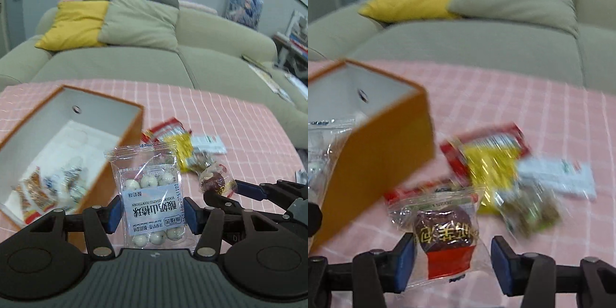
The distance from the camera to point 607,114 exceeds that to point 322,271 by 15.6 inches.
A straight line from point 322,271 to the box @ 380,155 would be 9.8 inches long.
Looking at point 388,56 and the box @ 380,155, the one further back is point 388,56.
